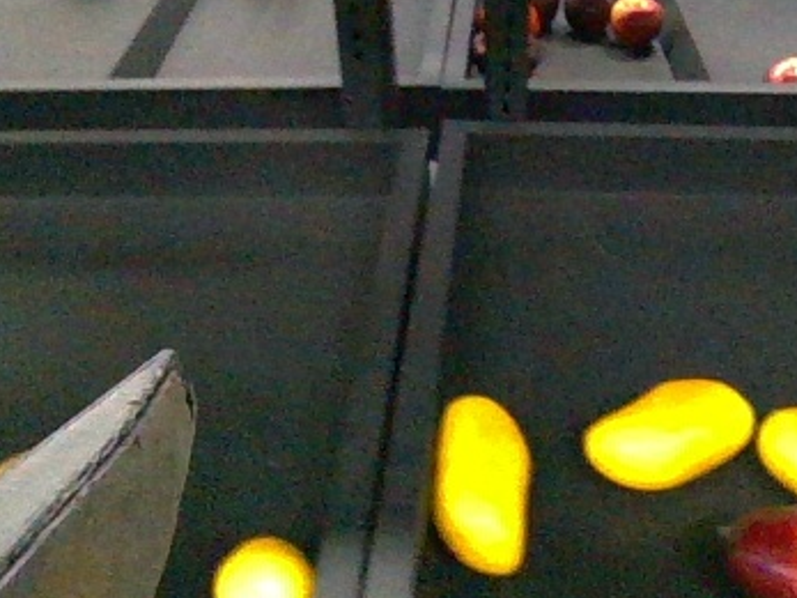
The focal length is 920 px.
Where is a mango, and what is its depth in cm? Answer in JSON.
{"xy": [681, 428], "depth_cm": 62.4}
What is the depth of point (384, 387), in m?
0.621
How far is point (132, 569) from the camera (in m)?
0.087
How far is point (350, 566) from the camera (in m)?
0.503
